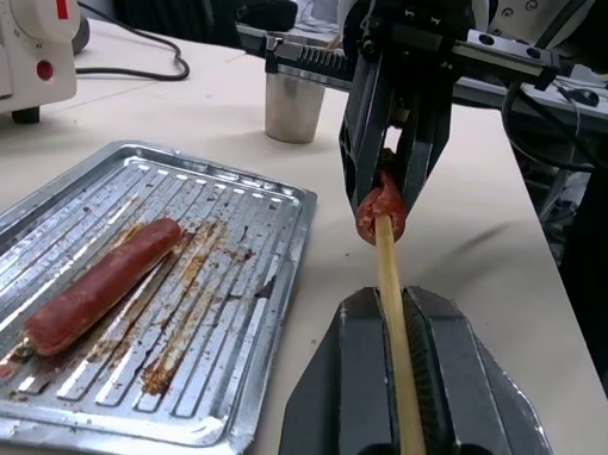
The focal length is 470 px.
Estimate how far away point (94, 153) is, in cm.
30.2
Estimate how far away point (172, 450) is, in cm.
14.3
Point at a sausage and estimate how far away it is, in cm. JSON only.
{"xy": [64, 319], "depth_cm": 16.9}
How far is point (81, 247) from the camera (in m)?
0.22
